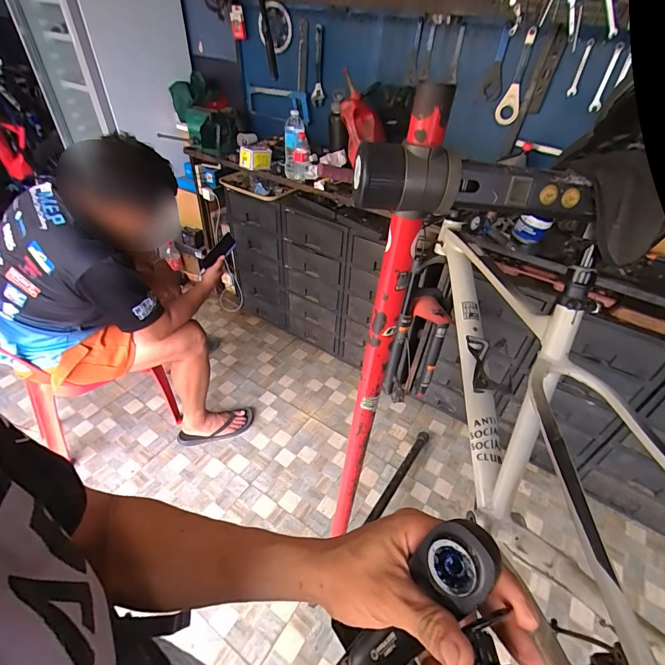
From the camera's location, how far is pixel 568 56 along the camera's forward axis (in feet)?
3.724

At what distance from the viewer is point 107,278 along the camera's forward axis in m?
1.014

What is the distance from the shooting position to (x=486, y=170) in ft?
1.346

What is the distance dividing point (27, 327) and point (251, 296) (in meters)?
1.137

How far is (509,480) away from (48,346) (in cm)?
125.8

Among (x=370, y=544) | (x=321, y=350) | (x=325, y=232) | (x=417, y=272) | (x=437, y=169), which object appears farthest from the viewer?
(x=321, y=350)

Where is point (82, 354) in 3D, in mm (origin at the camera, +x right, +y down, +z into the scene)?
(-767, 66, 1151)

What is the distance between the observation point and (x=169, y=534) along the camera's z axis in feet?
1.078

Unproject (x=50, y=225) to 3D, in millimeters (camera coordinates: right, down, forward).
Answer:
(-710, -268, 946)

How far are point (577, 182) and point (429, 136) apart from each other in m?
0.179

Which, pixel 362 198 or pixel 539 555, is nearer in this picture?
pixel 362 198

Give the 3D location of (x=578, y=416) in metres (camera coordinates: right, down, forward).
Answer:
(0.877, 0.299, 1.338)

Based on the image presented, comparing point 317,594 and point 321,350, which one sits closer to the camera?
point 317,594

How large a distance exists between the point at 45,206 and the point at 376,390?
996mm

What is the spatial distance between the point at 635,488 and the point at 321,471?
1145mm

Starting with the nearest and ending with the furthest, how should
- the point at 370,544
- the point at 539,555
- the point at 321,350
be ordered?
the point at 370,544 → the point at 539,555 → the point at 321,350

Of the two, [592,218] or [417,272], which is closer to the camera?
[592,218]

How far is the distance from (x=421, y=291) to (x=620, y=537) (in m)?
1.184

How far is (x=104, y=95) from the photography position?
1645 mm

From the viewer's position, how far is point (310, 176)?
1513mm

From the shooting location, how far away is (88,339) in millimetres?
1145

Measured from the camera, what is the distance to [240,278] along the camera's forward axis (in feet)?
6.805

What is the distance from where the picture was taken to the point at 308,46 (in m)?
1.464
